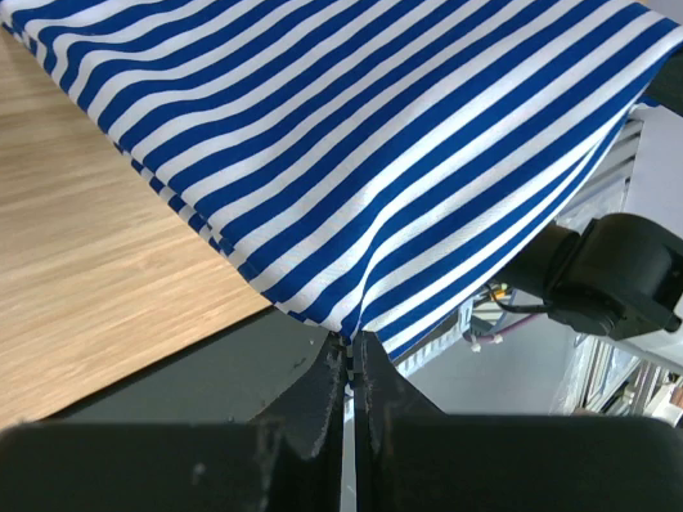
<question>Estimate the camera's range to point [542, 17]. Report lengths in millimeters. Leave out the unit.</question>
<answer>151</answer>
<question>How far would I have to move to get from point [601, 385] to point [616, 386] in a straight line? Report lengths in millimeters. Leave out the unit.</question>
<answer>114</answer>
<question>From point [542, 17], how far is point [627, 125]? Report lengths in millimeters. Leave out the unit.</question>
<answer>520</answer>
